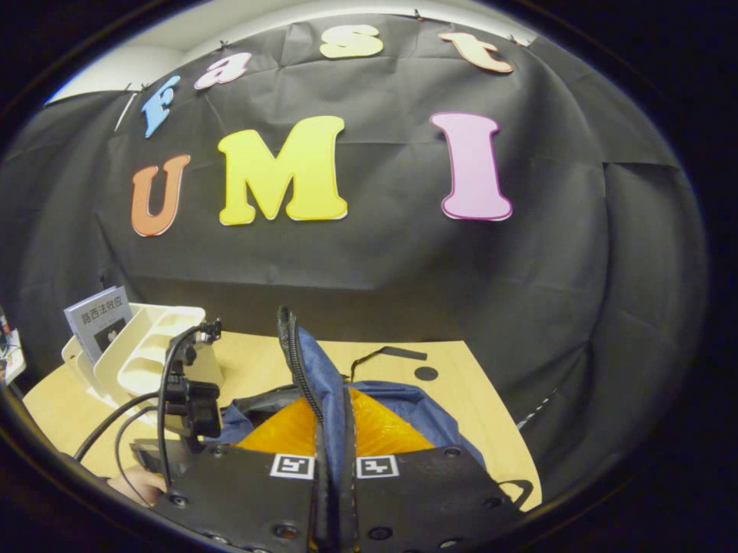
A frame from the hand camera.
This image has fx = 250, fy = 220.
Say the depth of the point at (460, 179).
~19.7 inches

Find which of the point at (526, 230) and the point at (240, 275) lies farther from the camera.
the point at (240, 275)

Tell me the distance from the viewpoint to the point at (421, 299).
~23.7 inches

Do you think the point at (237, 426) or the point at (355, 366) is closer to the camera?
the point at (237, 426)

